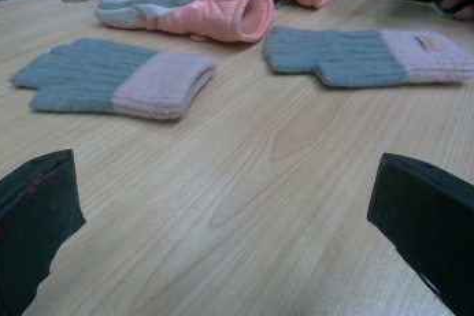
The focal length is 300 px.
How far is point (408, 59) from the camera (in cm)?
24.0
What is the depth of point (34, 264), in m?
0.069
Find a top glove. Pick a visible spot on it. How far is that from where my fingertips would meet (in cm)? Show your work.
Where the fingertips would meet: pixel (221, 171), depth ~ 11.4 cm
Top glove: pixel (225, 14), depth ~ 26.4 cm
Forward = object depth - fingertip depth = 26.4 - 11.4 = 15.0 cm
Right of the fingertips ~ 1.6 cm
Down from the fingertips ~ -13.0 cm
Straight-line distance = sqrt(forward**2 + right**2 + down**2) = sqrt(15.0**2 + 1.6**2 + (-13.0)**2) = 19.9 cm
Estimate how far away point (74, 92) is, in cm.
22.1
